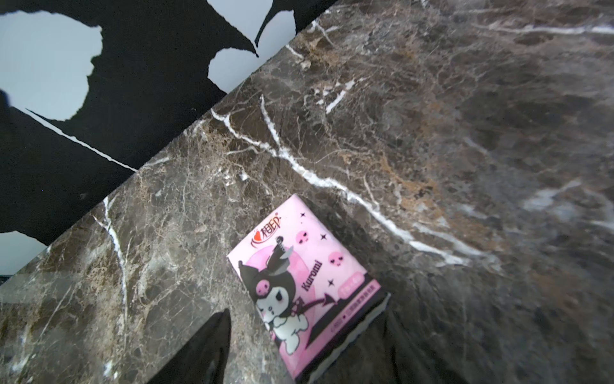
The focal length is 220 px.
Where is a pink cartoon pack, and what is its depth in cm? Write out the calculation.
Location: (318, 299)
Edges: (264, 323), (345, 248)
Size in pixels = √((345 − 264)² + (323 − 248)²) = 110 px
Physical size ≈ 5.0 cm
Distance = focal length × physical size ÷ size in pixels = 220 × 5.0 ÷ 110 = 10.0 cm
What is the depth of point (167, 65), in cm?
25.0
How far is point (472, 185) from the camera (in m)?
0.12
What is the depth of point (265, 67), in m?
0.26
